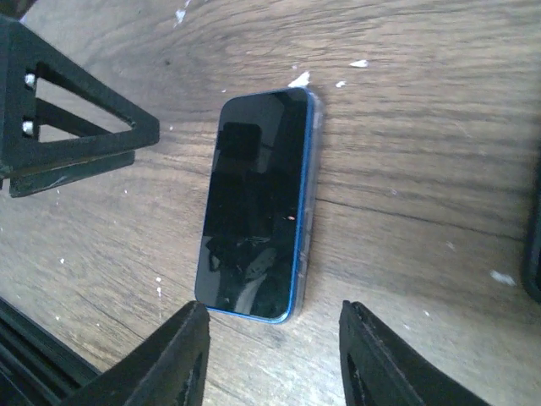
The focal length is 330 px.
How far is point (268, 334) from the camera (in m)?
0.210
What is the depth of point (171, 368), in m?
0.065
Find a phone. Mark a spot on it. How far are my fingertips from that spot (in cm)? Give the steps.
Where the fingertips would meet: pixel (274, 322), depth ~ 9.5 cm
Phone: pixel (250, 277), depth ~ 20.1 cm
Forward = object depth - fingertip depth = 20.1 - 9.5 = 10.6 cm
Right of the fingertips ~ -1.3 cm
Down from the fingertips ~ 1.1 cm
Distance = sqrt(forward**2 + right**2 + down**2) = sqrt(10.6**2 + (-1.3)**2 + 1.1**2) = 10.7 cm
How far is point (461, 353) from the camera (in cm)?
15.9
